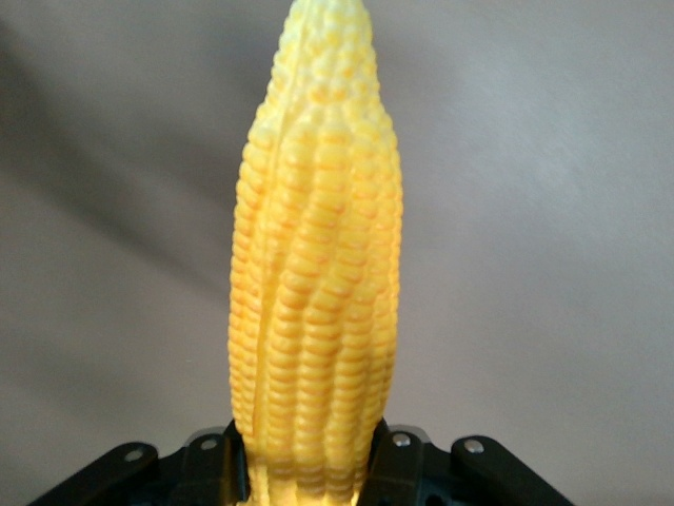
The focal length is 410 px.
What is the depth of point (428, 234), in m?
0.305
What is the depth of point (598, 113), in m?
0.257
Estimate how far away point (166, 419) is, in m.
0.426
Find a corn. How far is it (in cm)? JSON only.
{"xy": [319, 211], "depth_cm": 9.1}
